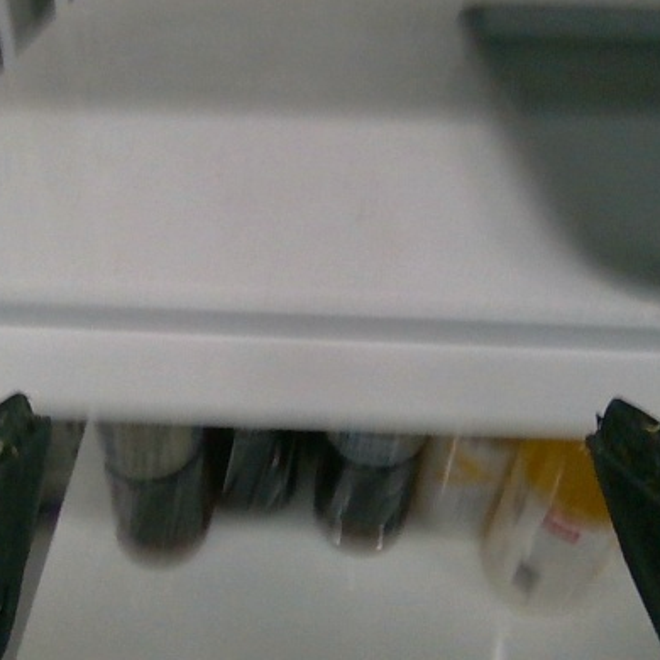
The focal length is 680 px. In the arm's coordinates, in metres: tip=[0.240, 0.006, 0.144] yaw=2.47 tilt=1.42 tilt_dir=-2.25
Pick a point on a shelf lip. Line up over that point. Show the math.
Shelf lip: pixel (215, 364)
Where the gripper would land: (304, 603)
Error right in the picture ≈ -0.022 m
Error up in the picture ≈ 0.079 m
Picture right, in the arm's axes = (cos(yaw), sin(yaw)) = (cos(2.47), sin(2.47)) = (-0.783, 0.622)
Picture up, in the arm's axes = (-sin(yaw), cos(yaw)) = (-0.622, -0.783)
Move = error right × picture right + error up × picture up = -0.022 × (-0.783, 0.622) + 0.079 × (-0.622, -0.783) = (-0.032, -0.076) m
Target = tip + move = (0.240, 0.006) + (-0.032, -0.076) = (0.208, -0.070) m
Length of the move = √((-0.032)² + (-0.076)²) = 0.082 m
Lined up to begin with (within 0.02 m)? 0.082 ≥ 0.02, so no
